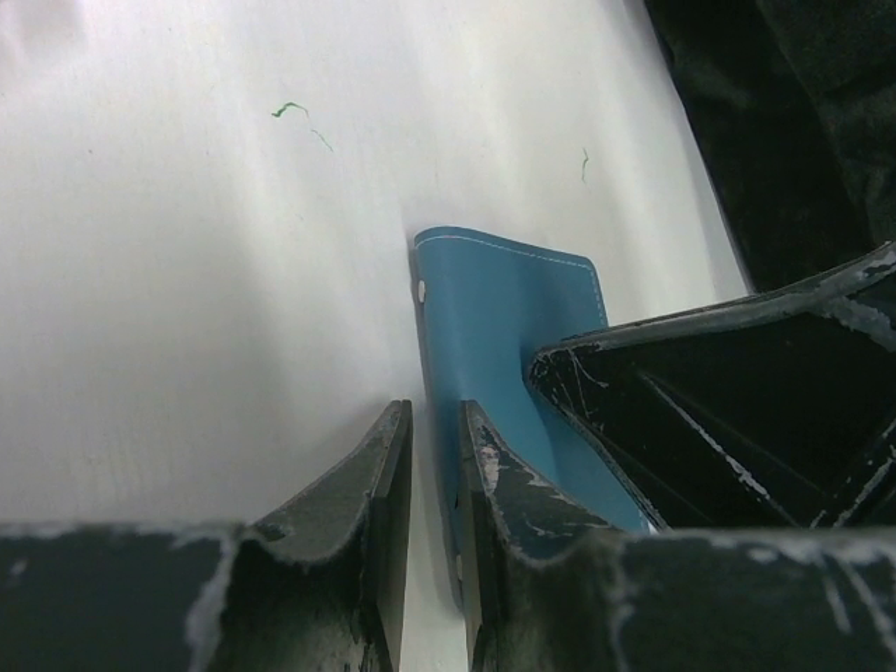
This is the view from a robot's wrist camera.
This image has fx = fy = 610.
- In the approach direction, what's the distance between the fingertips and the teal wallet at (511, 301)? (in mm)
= 38
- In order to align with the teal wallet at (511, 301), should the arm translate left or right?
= right
